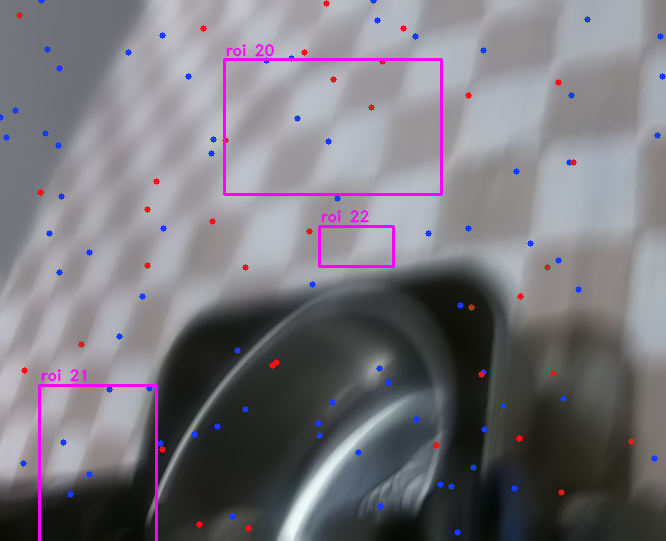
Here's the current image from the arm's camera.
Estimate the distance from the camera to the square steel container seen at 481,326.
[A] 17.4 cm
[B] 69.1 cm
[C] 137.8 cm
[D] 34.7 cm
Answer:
[A] 17.4 cm
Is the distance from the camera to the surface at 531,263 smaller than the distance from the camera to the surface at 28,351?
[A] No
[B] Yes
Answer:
[B] Yes
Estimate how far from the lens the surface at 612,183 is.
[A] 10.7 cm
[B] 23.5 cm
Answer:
[B] 23.5 cm
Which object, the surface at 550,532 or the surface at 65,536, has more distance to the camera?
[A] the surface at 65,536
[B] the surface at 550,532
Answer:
[A] the surface at 65,536
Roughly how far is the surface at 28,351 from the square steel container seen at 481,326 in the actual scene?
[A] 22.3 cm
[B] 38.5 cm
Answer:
[B] 38.5 cm
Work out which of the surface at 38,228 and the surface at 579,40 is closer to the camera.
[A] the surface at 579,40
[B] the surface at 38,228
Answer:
[A] the surface at 579,40
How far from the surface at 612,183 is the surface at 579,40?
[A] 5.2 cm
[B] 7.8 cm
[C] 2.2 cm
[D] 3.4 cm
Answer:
[B] 7.8 cm
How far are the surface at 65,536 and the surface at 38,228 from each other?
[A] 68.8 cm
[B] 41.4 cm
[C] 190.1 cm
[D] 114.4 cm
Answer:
[B] 41.4 cm
